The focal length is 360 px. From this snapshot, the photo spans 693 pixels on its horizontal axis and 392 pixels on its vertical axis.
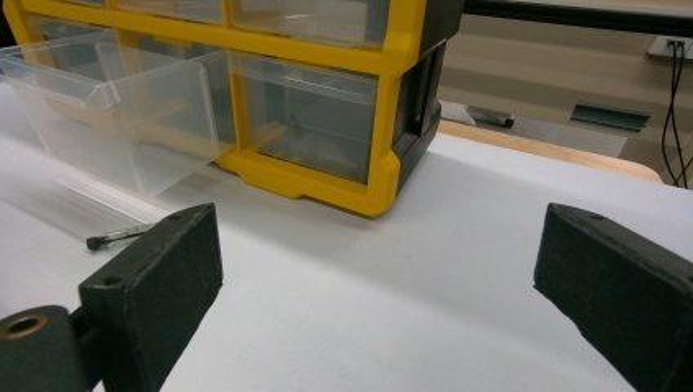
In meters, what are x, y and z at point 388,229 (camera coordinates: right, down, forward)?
(0.031, 0.025, 0.261)

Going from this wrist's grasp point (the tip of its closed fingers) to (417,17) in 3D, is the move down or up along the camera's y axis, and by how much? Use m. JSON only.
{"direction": "up", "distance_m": 0.101}

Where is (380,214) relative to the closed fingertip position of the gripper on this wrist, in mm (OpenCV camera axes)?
(18, 8, 163)

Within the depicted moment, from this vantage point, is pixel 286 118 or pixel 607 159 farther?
pixel 607 159

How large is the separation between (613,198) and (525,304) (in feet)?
0.573

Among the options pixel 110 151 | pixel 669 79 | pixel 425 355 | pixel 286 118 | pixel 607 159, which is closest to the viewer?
pixel 425 355

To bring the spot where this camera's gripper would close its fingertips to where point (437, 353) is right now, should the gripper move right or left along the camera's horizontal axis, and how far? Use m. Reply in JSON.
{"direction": "right", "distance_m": 0.038}

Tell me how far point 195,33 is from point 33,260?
0.184m

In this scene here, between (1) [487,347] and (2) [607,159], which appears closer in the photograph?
(1) [487,347]

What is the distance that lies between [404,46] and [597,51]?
4.094ft

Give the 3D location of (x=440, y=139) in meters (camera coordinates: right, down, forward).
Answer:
(0.105, -0.062, 0.395)

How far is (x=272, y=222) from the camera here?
26.0 cm

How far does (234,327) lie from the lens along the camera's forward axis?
18.7 cm

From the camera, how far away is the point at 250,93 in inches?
10.72

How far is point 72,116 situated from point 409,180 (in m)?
0.253

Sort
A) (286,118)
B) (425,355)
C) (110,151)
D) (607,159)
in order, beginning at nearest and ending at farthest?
(425,355), (110,151), (286,118), (607,159)

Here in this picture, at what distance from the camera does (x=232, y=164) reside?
0.297m

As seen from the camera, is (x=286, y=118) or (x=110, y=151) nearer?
(x=110, y=151)

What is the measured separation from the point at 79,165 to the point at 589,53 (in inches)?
53.89

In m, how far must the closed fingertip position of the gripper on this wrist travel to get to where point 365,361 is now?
0.098

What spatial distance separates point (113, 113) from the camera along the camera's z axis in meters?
0.200

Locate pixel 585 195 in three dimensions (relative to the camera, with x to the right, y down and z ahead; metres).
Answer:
(0.212, 0.000, 0.312)

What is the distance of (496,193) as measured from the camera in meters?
0.307

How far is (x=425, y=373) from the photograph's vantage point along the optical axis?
0.171 metres

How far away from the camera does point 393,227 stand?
263 millimetres

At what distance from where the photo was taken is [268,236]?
0.249 metres

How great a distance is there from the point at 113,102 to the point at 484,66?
4.336 feet
